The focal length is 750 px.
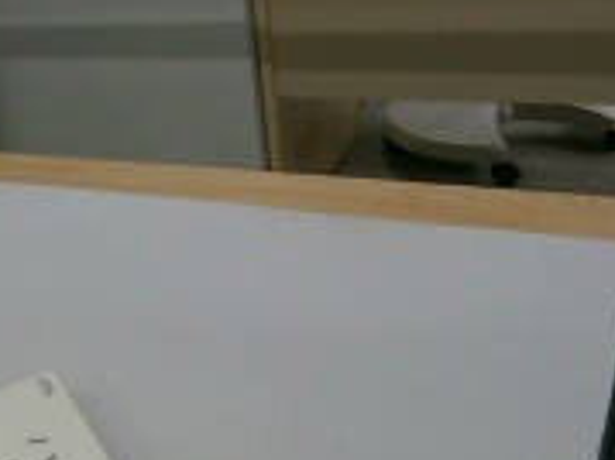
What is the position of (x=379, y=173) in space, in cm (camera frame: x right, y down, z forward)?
(17.8, -14.2, 198.1)

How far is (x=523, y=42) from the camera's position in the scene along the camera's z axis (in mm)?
1475

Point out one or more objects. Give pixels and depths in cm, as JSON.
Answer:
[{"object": "wooden desk", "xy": [575, 32], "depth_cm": 143.9}]

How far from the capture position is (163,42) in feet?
5.34

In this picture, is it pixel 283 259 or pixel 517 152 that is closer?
pixel 283 259

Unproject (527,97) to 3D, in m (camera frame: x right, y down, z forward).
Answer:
(0.410, -0.248, 1.515)

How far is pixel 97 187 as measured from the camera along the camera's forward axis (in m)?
0.57

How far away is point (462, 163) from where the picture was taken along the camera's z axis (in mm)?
1971

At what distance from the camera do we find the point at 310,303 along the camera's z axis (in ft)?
1.26

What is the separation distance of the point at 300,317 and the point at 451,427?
0.333 ft

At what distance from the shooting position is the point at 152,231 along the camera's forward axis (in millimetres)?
471

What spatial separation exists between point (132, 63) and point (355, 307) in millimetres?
1417

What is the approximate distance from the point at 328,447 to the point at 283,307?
0.343 ft

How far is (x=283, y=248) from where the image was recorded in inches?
17.27

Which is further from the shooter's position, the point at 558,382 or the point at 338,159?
the point at 338,159

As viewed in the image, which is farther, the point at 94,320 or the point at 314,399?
the point at 94,320

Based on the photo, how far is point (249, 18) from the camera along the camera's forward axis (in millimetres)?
1559

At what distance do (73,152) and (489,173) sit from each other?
1030mm
